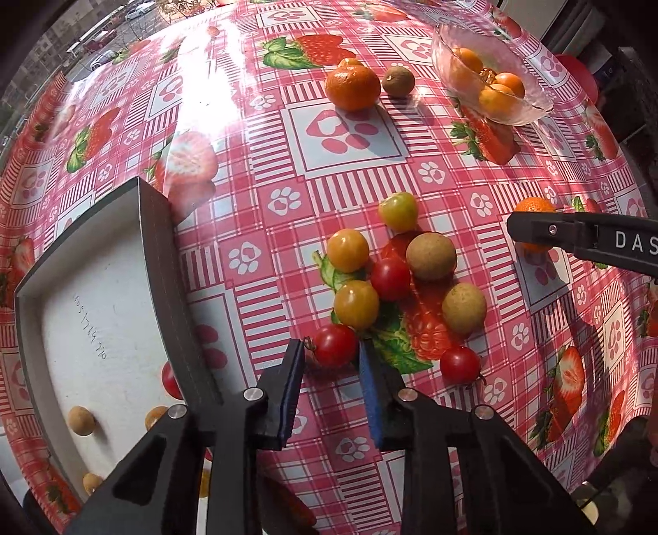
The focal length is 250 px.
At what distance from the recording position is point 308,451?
12.0 cm

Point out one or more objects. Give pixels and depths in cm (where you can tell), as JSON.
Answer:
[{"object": "glass bowl", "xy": [531, 113]}, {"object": "red cherry tomato", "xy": [335, 344], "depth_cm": 11.3}, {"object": "grey tray", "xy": [159, 264], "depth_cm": 10.7}, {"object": "longan", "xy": [397, 81], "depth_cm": 13.9}]

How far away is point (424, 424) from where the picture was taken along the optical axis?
6.1 cm

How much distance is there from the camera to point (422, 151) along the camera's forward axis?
0.15m

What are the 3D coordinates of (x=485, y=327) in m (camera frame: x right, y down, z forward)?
(0.095, 0.028, 0.133)

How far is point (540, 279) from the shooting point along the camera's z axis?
13.9cm

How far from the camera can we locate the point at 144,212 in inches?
4.01

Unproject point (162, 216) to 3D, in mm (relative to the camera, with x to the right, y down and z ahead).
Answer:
(-99, -38, 122)

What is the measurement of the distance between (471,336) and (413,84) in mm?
183

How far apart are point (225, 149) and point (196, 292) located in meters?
0.10

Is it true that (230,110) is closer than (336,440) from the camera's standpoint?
No

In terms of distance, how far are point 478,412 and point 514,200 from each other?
0.534ft

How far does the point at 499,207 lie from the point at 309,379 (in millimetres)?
167

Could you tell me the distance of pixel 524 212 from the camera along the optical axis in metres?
0.11

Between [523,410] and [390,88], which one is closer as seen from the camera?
[523,410]

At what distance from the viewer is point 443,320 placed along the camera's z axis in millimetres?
133

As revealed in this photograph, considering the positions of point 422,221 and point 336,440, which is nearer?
point 336,440

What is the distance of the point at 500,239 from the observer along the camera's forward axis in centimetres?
14.1
